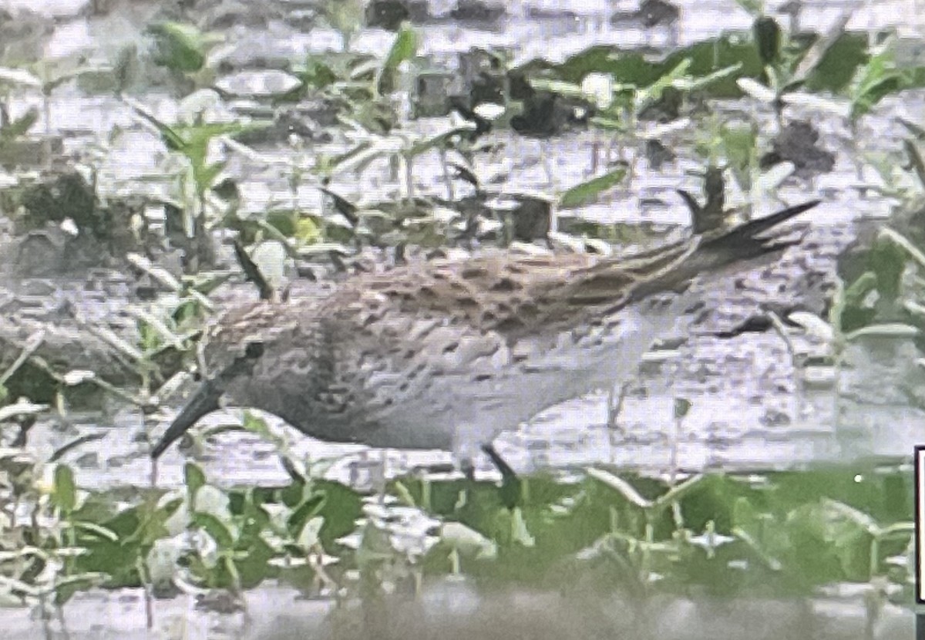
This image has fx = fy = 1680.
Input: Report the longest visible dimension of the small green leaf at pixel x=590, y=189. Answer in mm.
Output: 19 mm
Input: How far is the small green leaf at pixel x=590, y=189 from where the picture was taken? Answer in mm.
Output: 422 mm
